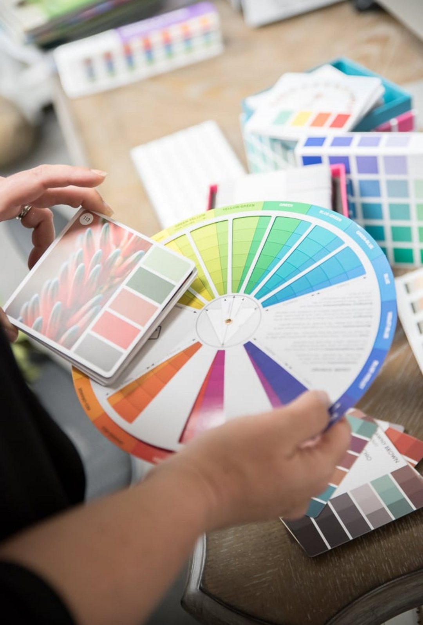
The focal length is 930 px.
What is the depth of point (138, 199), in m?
0.93
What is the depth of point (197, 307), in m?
0.64
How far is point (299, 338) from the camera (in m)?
0.59
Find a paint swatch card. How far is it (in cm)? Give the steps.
Pixel: (99, 293)
Edge pixels: (24, 330), (178, 254)
Size in the image = sqrt((178 - 24)^2 + (330 - 254)^2) = 172 px
Actual size ≈ 11.8 cm
Distance = focal length * actual size / size in the image = 930 * 11.8 / 172 = 63.8 cm
